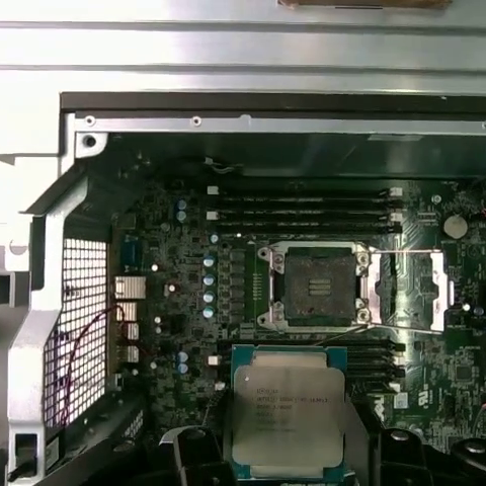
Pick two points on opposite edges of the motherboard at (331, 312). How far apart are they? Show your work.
Real span ≈ 29.0 cm
Edge pixels: (129, 308), (485, 316)
Span in pixels = √((485 - 129)² + (316 - 308)²) = 356 px
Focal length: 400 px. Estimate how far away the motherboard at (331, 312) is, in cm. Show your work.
Distance from the camera = focal length × real span / span in pixels = 400 × 29.0 / 356 = 32.6 cm
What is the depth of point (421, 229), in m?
0.338
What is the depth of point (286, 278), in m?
0.332
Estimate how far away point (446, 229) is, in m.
0.333
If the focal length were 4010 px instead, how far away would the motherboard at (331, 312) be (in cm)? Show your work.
Distance from the camera = focal length × real span / span in pixels = 4010 × 29.0 / 356 = 326.7 cm
